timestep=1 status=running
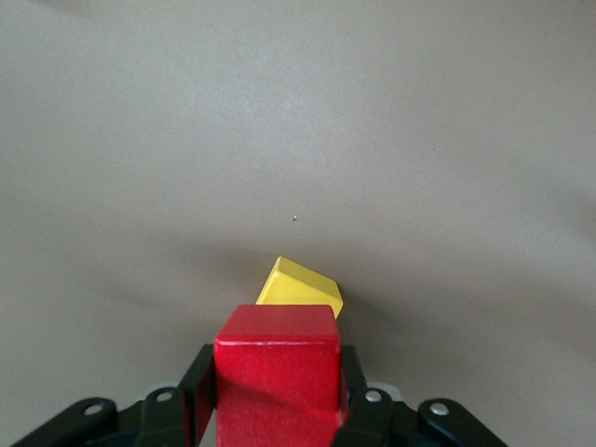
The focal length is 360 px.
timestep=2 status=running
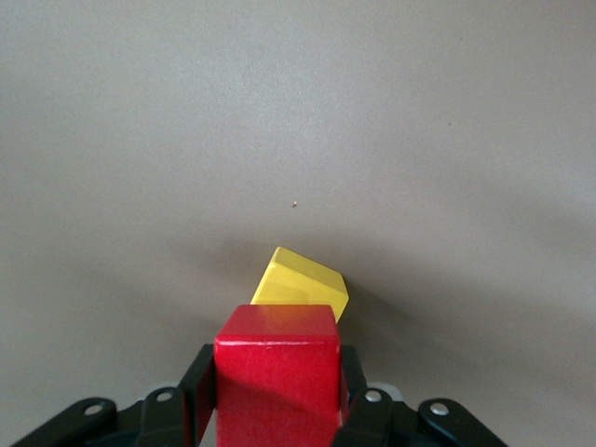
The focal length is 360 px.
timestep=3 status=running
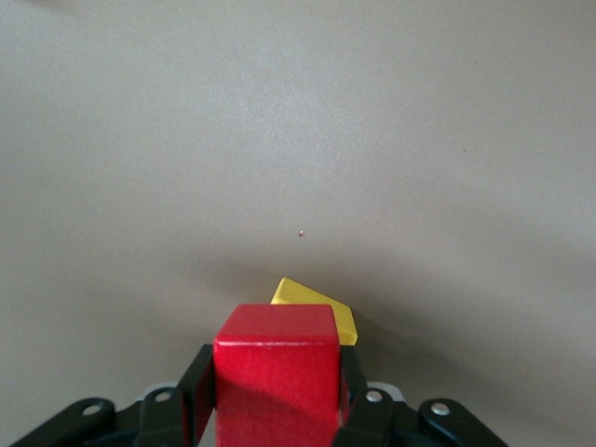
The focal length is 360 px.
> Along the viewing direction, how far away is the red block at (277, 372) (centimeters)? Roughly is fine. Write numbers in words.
Fourteen centimetres.
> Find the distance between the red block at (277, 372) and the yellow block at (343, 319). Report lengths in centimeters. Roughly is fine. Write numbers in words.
Eight centimetres.
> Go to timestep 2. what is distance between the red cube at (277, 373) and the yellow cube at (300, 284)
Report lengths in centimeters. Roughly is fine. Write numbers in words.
Seven centimetres.
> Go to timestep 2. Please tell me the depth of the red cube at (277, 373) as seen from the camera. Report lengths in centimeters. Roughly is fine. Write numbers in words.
Fourteen centimetres.
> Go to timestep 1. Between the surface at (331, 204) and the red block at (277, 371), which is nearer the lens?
The red block at (277, 371).
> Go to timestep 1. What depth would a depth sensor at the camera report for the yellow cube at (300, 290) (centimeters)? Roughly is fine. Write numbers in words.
Twenty-three centimetres.
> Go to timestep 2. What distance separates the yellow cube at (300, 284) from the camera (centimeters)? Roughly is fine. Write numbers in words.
Twenty centimetres.
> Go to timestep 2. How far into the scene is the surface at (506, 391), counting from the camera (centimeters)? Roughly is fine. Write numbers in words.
Twenty-six centimetres.
